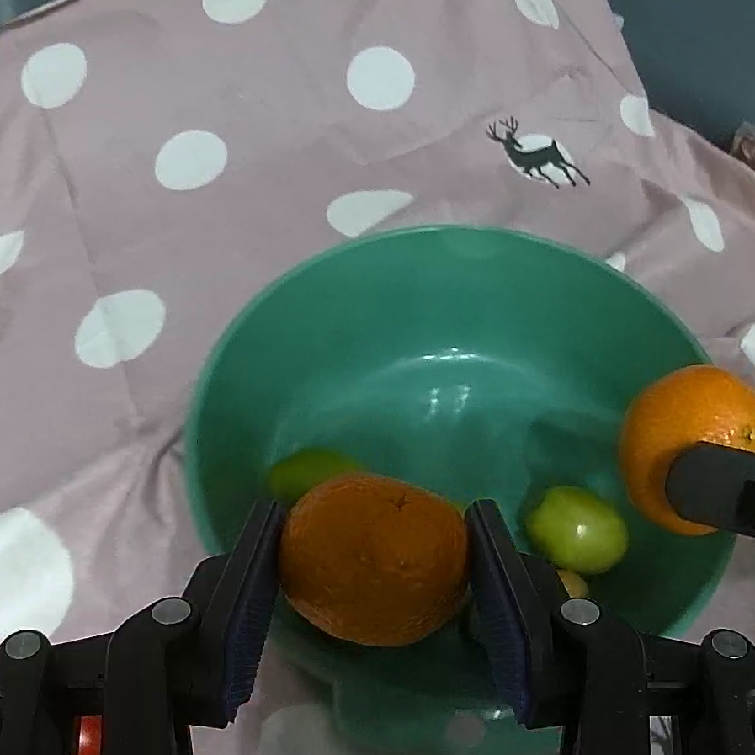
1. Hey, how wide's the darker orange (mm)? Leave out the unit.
40
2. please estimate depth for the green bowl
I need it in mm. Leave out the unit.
250
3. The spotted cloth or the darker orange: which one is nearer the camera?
darker orange
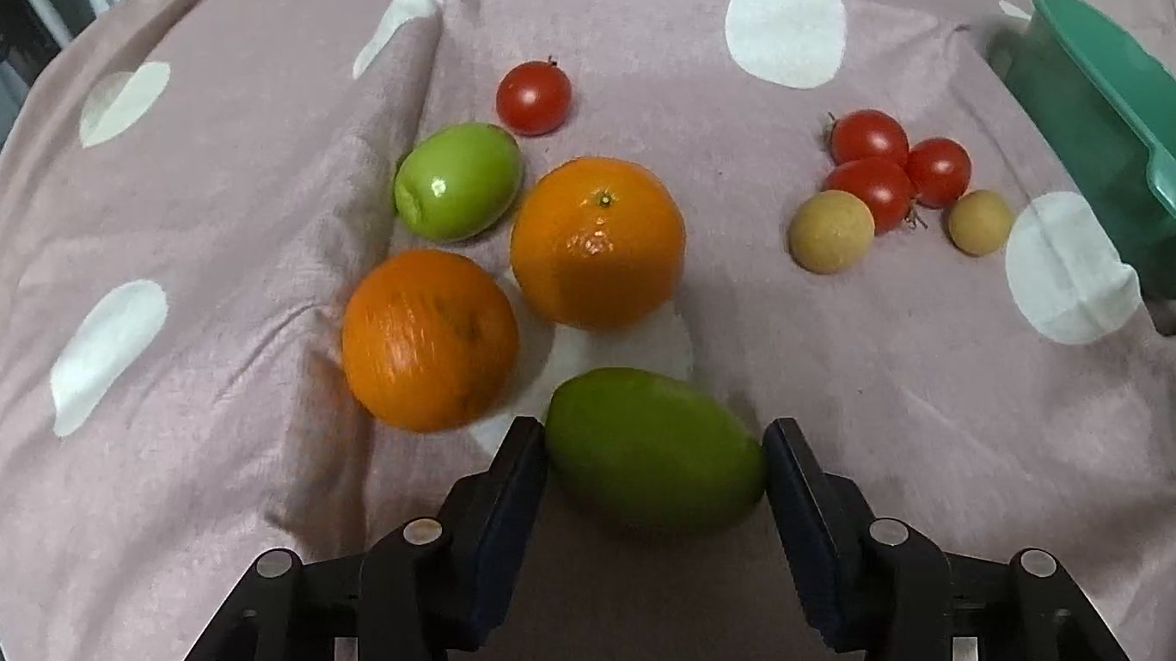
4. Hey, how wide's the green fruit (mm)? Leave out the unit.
33
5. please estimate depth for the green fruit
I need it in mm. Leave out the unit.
98
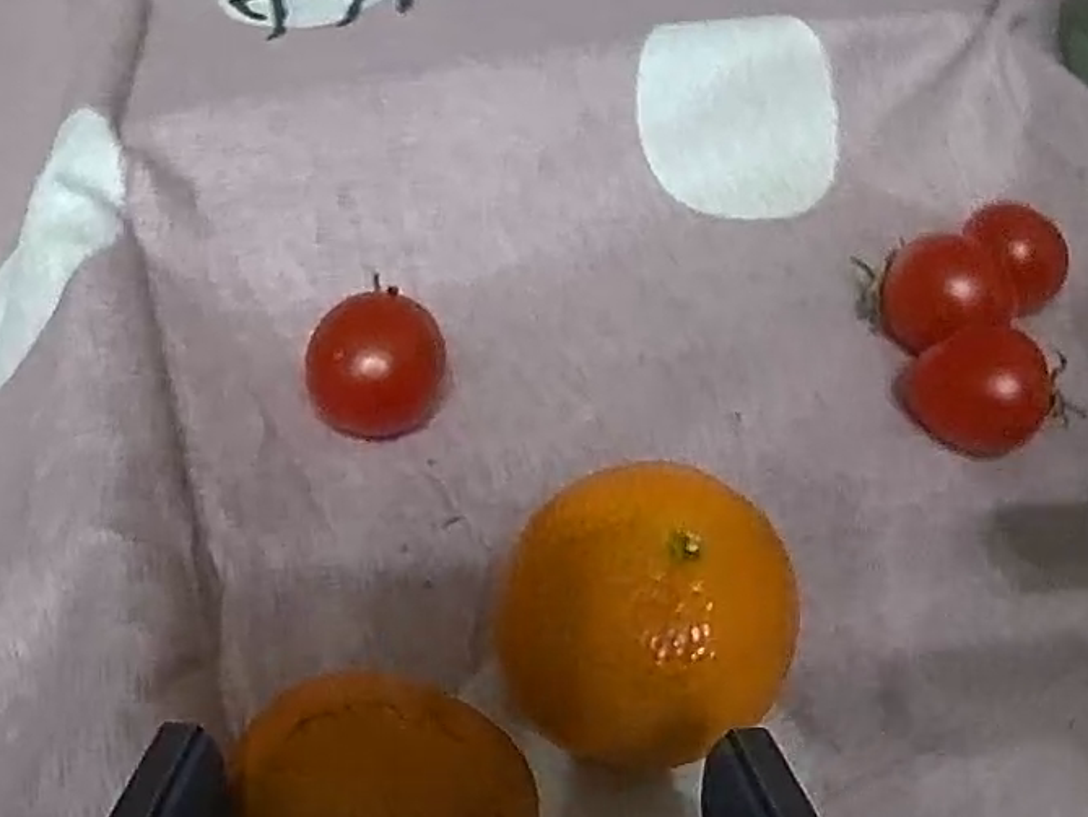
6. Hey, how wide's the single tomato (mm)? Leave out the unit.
28
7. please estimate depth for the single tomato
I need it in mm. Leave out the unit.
188
